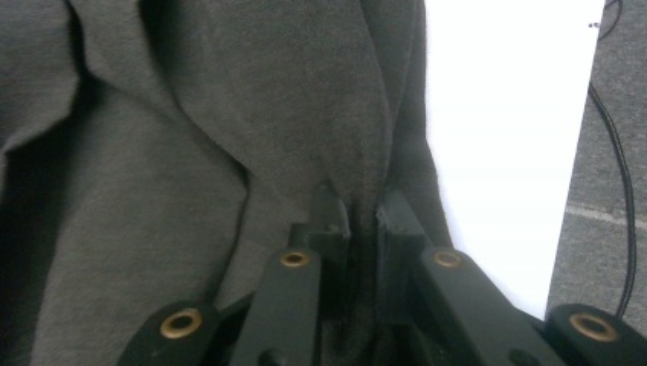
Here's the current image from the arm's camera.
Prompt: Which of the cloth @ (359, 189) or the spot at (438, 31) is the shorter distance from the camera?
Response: cloth @ (359, 189)

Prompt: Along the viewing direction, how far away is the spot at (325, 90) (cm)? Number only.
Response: 9.8

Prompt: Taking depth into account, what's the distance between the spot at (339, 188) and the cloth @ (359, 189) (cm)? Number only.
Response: 0.6

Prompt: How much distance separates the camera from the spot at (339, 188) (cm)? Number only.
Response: 10.1

